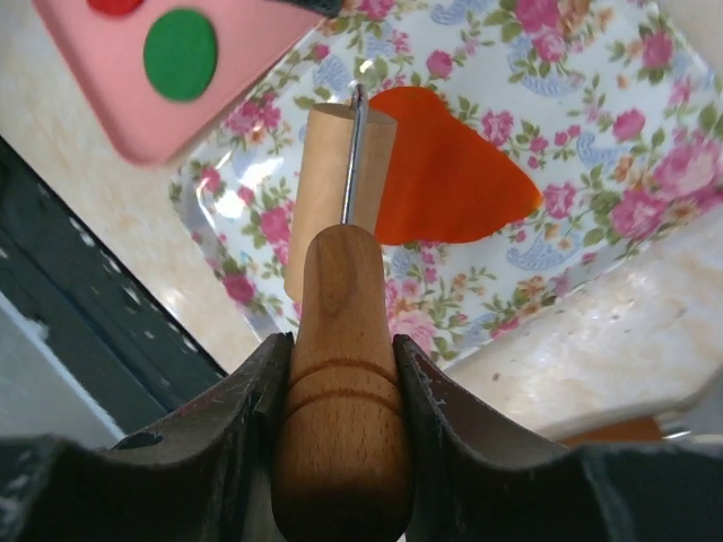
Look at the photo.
more remote of the point at (x=649, y=182) and the point at (x=254, y=42) = point at (x=254, y=42)
camera-nearest of the point at (x=685, y=52) and the point at (x=199, y=252) = point at (x=685, y=52)
far object the point at (x=628, y=278) vs the point at (x=310, y=378) = point at (x=628, y=278)
d(the point at (x=199, y=252), the point at (x=685, y=52)) (cm) = 32.5
line length the point at (x=628, y=278) to the point at (x=703, y=437) (cm) = 9.4
the point at (x=703, y=437) distance from viewpoint (cm) = 26.3
